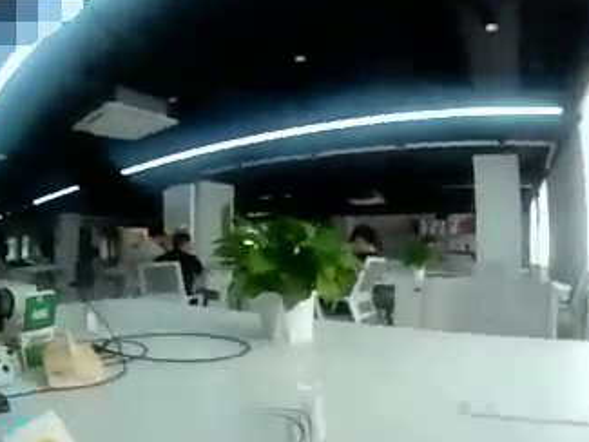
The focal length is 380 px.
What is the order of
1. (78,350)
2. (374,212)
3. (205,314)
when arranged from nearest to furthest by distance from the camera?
(78,350) → (205,314) → (374,212)

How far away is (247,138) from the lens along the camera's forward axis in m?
4.469

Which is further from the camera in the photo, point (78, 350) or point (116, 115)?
point (116, 115)

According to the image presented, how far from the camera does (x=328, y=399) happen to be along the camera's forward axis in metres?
0.540

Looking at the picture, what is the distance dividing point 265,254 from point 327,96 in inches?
120.41

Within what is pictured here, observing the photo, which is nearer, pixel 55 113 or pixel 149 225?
pixel 55 113

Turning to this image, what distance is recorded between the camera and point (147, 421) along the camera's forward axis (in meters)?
0.424

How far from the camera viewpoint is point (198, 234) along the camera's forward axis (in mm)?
5403

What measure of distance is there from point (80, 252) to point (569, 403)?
5844 mm

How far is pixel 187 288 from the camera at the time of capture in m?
3.308

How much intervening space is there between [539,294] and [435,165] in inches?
171.53

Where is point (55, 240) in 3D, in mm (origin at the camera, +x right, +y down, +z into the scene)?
(-3565, 161, 4959)

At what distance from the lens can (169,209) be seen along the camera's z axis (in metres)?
5.581

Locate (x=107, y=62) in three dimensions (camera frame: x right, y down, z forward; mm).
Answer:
(-1579, -1439, 2862)

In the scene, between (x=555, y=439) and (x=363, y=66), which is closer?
(x=555, y=439)

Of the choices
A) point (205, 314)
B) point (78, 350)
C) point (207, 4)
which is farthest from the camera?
point (207, 4)

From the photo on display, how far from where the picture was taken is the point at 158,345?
2.818ft

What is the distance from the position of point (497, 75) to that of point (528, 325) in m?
2.755

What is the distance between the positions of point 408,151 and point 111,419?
16.628 ft

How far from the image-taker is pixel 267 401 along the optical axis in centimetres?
52.6

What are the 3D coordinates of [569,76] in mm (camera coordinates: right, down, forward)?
(2518, -1455, 2714)

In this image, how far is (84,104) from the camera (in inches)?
135.00

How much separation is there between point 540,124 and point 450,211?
6.020 feet
